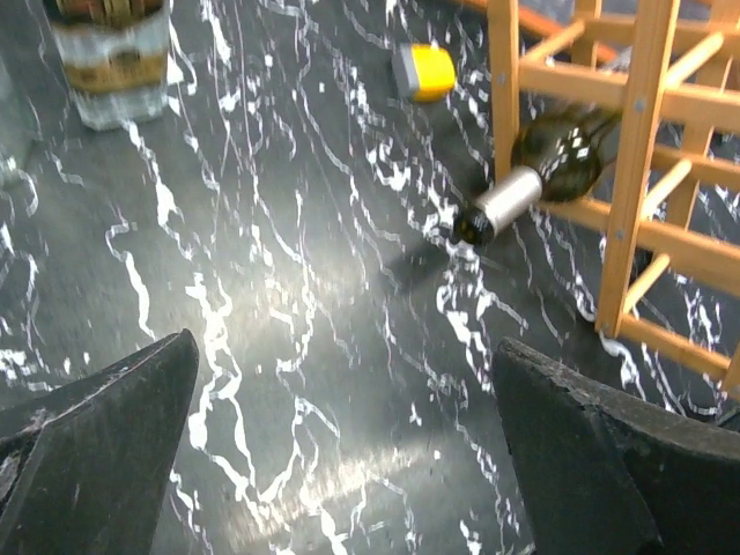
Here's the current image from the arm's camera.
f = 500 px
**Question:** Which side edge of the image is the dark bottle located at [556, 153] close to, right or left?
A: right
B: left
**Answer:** A

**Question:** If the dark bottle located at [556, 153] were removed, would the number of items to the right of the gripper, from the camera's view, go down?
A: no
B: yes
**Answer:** B

